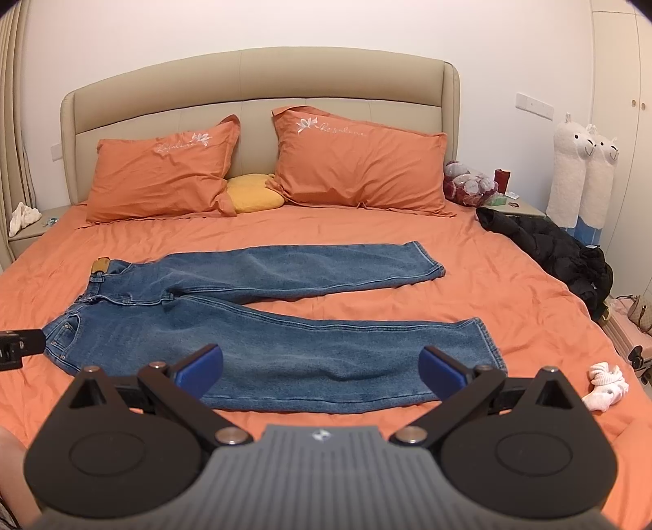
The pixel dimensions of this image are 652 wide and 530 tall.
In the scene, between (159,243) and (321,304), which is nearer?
(321,304)

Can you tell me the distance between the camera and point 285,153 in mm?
1029

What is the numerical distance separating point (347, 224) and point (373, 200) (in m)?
0.181

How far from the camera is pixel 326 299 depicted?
60.5 cm

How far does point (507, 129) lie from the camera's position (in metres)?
1.258

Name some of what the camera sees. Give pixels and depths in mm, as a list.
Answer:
- black jacket [550, 252]: 917 mm
- orange bed [509, 285]: 652 mm

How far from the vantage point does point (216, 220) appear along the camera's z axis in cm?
93.0

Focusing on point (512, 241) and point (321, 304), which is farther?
point (512, 241)

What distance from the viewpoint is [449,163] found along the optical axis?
3.813ft

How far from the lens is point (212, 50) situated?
37.34 inches

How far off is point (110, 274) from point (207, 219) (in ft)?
1.338

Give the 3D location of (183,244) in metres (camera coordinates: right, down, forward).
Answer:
(-0.412, -0.083, 0.791)

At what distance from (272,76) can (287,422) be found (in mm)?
1181

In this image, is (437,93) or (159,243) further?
(437,93)

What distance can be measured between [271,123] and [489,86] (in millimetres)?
1093

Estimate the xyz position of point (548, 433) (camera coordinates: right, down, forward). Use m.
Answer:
(0.049, 0.036, 0.047)

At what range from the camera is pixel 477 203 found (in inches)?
40.81

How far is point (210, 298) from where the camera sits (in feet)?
1.791
